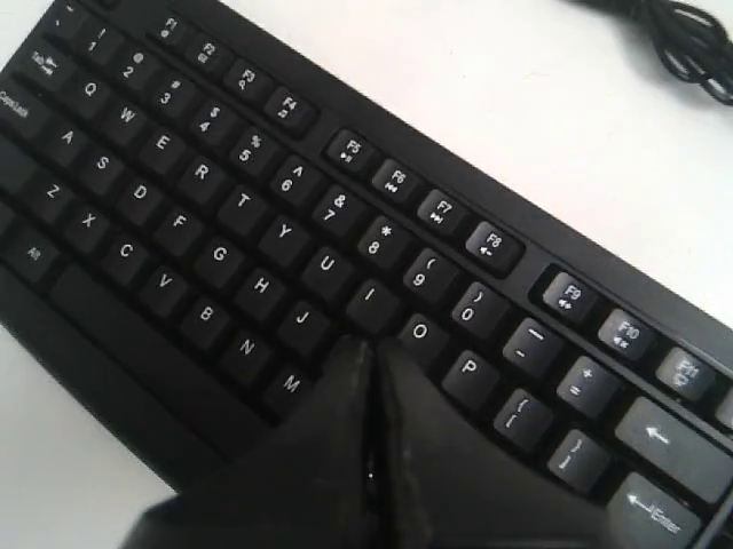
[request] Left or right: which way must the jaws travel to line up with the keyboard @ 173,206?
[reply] Left.
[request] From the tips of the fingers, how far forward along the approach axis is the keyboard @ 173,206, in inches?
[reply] Around 3.7 inches.
